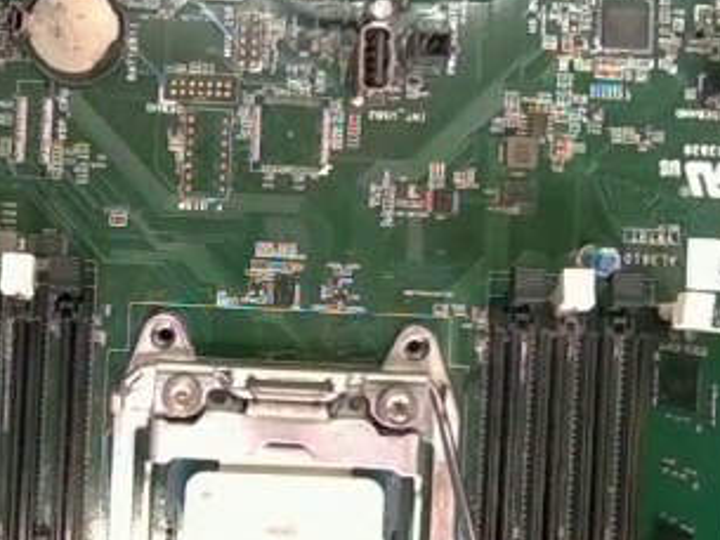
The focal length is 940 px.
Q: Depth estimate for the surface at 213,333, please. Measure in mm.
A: 205
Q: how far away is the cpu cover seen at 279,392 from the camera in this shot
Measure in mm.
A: 201
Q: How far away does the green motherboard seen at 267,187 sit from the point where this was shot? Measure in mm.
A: 207
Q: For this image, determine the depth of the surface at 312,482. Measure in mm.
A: 200
